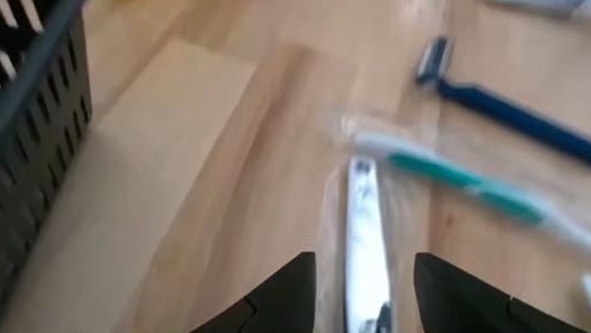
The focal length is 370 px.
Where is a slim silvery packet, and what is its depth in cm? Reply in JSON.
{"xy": [365, 256], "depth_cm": 13.3}
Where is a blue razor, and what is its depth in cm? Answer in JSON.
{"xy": [518, 108], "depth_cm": 19.5}
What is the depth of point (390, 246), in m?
0.146
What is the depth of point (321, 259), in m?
0.136
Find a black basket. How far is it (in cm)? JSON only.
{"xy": [19, 136], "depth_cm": 8.8}
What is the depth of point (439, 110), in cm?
19.1
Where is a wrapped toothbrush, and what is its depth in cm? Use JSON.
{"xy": [501, 205], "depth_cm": 16.5}
